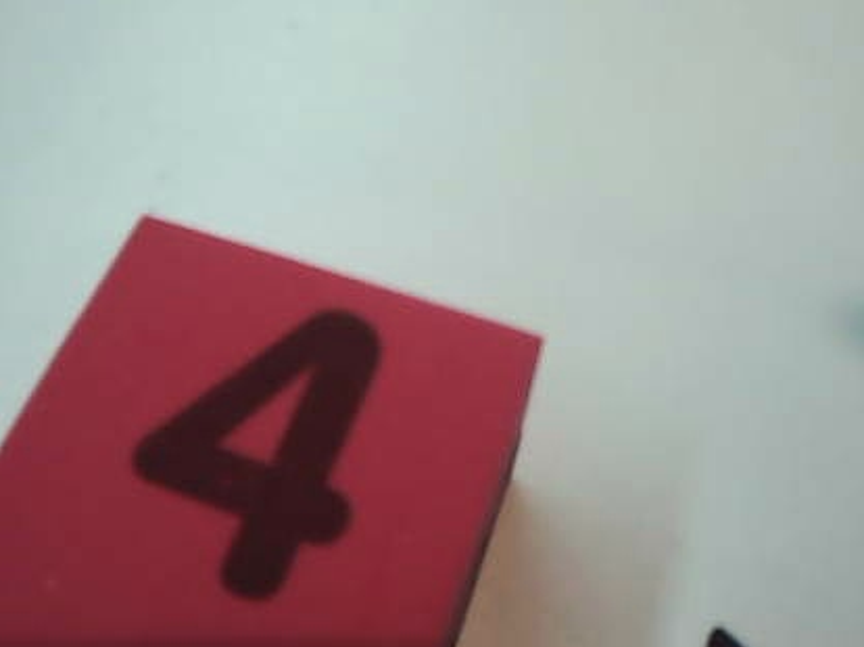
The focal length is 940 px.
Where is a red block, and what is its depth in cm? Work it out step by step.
Position in the image: (220, 535)
Opposite edges: (9, 437), (470, 588)
Size in pixels = √((470 − 9)² + (588 − 437)²) = 485 px
True size ≈ 4.5 cm
Depth = focal length × true size ÷ size in pixels = 940 × 4.5 ÷ 485 = 8.7 cm
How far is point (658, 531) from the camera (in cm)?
14.3
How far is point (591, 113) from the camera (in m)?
0.181
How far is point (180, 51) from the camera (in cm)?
19.0
